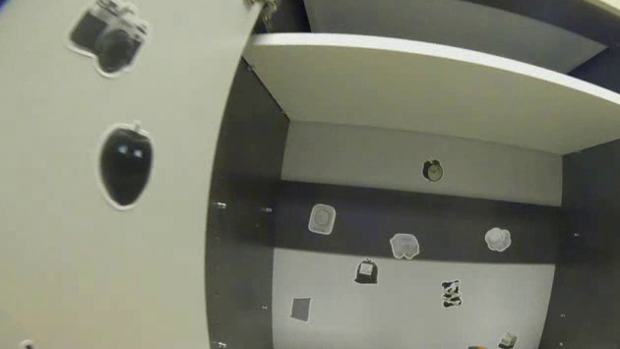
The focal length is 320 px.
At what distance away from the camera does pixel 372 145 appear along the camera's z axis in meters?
0.512

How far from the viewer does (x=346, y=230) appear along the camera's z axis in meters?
0.498

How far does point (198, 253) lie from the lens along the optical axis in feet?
0.750

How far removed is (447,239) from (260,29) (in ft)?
1.454

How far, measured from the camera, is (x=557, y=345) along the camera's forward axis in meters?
0.347

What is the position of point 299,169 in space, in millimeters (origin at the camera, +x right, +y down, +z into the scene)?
(-18, -10, 527)

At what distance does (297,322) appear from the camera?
0.491m

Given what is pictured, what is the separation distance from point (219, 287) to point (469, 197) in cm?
41.1

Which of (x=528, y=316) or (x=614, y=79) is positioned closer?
(x=614, y=79)

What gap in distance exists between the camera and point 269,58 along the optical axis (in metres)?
0.327

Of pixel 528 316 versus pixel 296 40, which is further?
pixel 528 316

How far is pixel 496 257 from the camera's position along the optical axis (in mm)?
449

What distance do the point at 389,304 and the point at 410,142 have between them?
314 millimetres

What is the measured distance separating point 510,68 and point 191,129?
29.2cm

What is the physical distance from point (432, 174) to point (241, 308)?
372 millimetres

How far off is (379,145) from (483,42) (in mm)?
285

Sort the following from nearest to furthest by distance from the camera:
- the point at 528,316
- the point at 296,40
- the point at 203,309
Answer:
the point at 203,309, the point at 296,40, the point at 528,316

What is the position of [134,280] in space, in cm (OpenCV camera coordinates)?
(-10.5, 6.2, 15.1)

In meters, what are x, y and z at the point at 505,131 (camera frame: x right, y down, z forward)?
(0.295, -0.086, 0.417)

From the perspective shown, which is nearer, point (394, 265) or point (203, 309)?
point (203, 309)

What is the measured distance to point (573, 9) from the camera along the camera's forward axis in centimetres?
27.1

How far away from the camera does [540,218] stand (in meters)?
0.443

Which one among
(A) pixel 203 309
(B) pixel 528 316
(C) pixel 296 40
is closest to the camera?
(A) pixel 203 309
